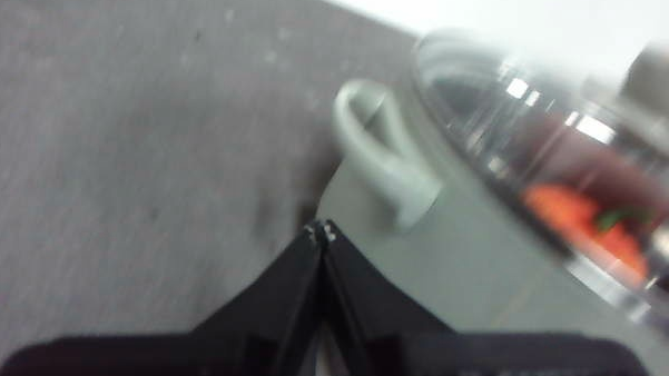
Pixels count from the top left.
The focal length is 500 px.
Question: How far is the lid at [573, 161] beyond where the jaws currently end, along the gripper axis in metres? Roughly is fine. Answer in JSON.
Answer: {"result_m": 0.17}

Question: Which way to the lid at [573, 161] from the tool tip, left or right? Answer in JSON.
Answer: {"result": "right"}

